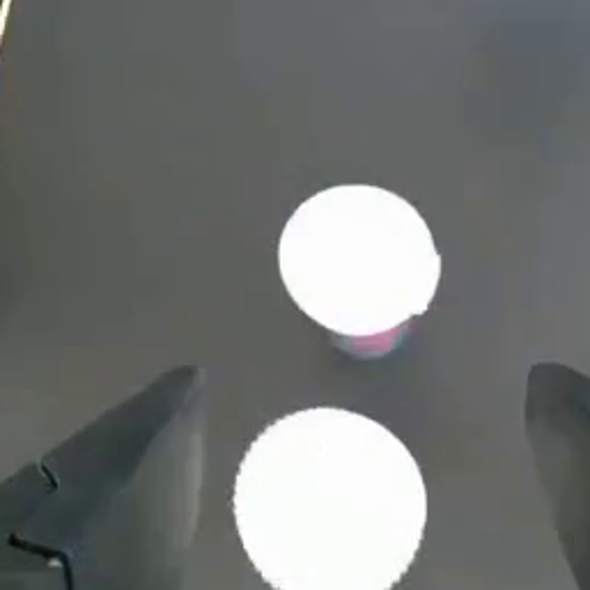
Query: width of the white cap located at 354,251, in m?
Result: Approximately 0.029 m
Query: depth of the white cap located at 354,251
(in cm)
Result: Approximately 13.7 cm
